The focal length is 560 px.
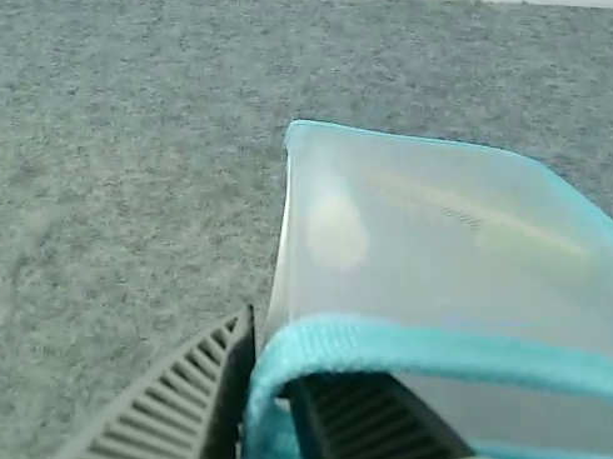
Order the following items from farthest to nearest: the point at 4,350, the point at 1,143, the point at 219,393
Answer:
the point at 1,143, the point at 4,350, the point at 219,393

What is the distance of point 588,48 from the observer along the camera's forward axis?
32.9 cm

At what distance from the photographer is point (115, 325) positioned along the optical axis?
0.691 ft

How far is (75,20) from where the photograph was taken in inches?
13.06

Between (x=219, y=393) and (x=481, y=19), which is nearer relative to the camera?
(x=219, y=393)

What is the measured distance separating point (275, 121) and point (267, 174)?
0.04 m

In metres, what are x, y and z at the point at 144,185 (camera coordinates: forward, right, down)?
(0.253, -0.072, -0.019)

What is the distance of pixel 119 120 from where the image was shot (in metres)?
0.28

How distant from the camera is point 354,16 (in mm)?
343

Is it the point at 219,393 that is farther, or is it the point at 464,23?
the point at 464,23

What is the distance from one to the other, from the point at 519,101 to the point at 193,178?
17.4 centimetres

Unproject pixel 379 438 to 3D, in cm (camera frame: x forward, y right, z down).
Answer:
(8.7, 1.1, 3.2)

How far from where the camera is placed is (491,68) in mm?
313

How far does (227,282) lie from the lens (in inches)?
8.74

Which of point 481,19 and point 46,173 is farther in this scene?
point 481,19

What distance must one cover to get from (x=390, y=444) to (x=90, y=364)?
0.482ft

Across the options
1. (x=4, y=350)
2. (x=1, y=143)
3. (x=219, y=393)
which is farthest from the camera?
(x=1, y=143)

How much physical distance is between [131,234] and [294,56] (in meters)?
0.14

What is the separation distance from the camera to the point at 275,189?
0.25 meters

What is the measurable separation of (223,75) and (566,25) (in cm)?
21.2

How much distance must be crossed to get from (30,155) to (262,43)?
0.14 metres

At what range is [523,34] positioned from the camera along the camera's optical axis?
0.34 m

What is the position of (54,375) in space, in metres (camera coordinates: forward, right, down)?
(0.199, -0.087, 0.051)
